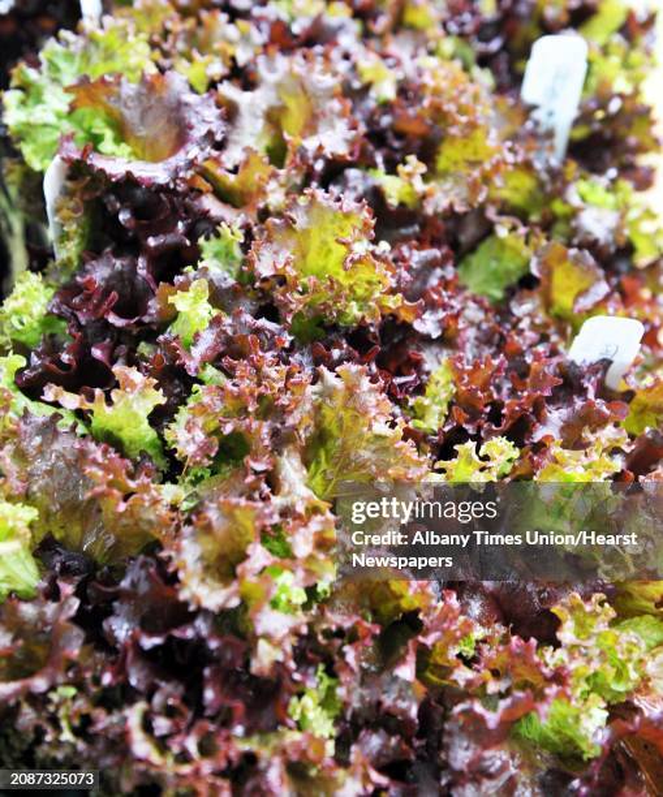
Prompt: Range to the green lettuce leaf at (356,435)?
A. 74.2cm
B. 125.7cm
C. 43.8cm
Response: C

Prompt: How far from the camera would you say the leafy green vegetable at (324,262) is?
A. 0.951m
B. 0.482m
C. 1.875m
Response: B

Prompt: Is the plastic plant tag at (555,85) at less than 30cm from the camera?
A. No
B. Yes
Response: A

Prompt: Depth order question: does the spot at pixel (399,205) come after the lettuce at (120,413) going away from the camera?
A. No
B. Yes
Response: B

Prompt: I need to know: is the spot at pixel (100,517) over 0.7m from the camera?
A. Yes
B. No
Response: B

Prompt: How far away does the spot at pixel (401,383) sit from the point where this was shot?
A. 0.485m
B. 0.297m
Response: A

